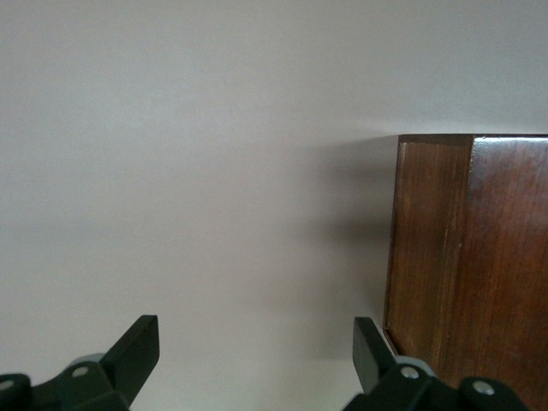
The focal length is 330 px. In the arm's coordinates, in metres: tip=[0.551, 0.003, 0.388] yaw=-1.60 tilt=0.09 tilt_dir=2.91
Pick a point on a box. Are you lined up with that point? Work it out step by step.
Box: at (471, 257)
Spot straight below the gripper: (274, 205)
Offset right in the picture ≈ 0.211 m
Offset up in the picture ≈ -0.025 m
Picture right, in the arm's axes = (cos(yaw), sin(yaw)) = (cos(-1.60), sin(-1.60)) = (-0.029, -1.000)
Picture up, in the arm's axes = (-sin(yaw), cos(yaw)) = (1.000, -0.029)
Move = offset right · picture right + offset up · picture up = 0.211 · (-0.029, -1.000) + (-0.025) · (1.000, -0.029) = (-0.031, -0.210) m
Goal = tip + move = (0.551, 0.003) + (-0.031, -0.210) = (0.520, -0.207) m
Length of the move = √((-0.031)² + (-0.210)²) = 0.212 m
Lined up (within 0.02 m)? 0.212 ≥ 0.02, so no
